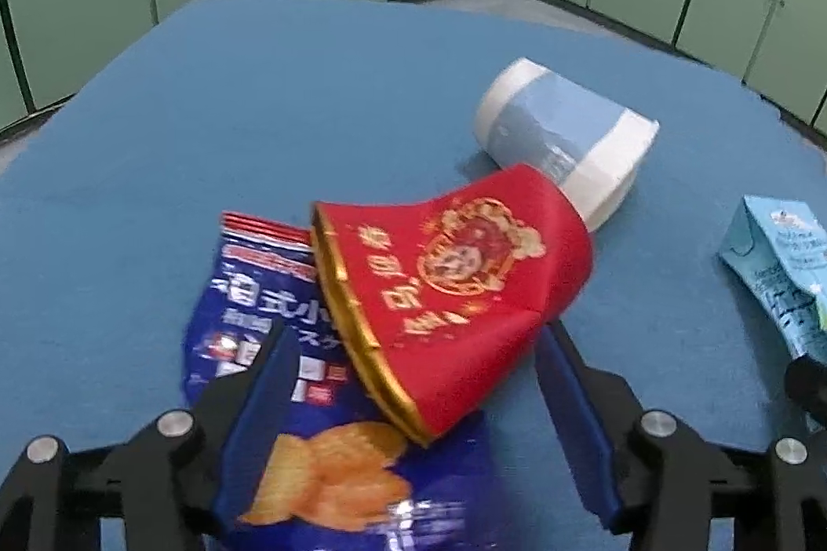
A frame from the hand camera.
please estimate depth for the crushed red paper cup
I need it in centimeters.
14.7 centimeters.
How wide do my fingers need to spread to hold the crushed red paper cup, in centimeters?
7.7 centimeters.
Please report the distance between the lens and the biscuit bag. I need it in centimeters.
11.2 centimeters.
